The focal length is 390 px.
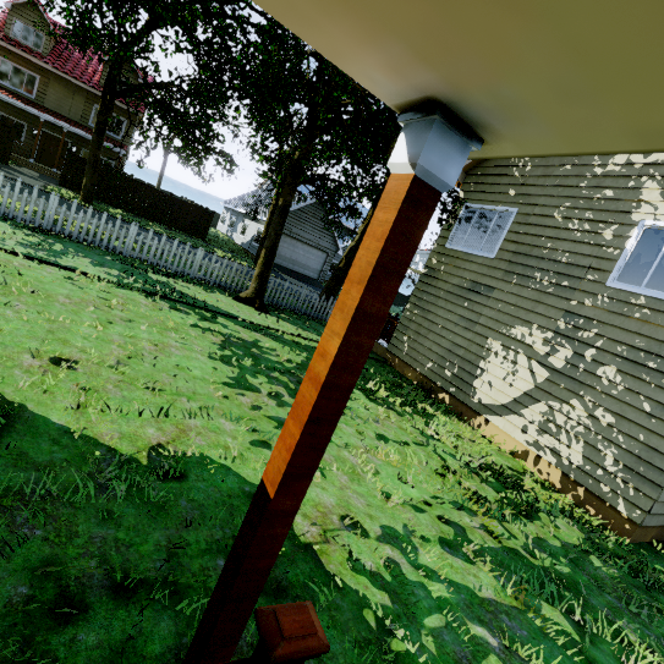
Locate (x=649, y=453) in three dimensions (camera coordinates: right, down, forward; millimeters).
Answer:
(5470, 2092, 6509)

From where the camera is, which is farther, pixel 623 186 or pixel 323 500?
pixel 623 186

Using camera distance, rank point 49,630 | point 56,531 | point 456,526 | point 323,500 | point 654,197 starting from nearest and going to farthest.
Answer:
point 49,630 < point 56,531 < point 323,500 < point 456,526 < point 654,197

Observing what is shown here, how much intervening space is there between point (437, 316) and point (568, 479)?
18.1 feet

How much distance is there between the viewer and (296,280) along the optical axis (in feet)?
97.1

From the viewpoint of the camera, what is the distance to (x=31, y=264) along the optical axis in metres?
7.77

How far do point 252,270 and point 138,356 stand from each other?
19.4 metres

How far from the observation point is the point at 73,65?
87.4ft

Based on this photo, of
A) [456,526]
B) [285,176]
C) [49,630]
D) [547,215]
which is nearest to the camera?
[49,630]

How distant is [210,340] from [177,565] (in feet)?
17.6

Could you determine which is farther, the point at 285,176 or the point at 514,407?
the point at 285,176

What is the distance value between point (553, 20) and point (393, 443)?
20.7 ft

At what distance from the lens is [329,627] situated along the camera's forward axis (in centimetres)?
270

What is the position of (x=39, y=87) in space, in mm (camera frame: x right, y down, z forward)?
(-18567, -15514, 25911)

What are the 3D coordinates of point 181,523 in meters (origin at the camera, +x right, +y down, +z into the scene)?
(-1.19, 1.53, 3.10)

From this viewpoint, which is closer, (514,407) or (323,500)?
(323,500)

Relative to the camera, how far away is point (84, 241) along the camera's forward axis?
11.7 meters

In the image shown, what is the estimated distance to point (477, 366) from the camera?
9916mm

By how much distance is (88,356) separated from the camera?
5136mm

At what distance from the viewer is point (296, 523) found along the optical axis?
363cm

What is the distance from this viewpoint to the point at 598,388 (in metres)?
7.44

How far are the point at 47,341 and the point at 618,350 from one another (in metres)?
9.37

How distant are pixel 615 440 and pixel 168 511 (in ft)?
24.8
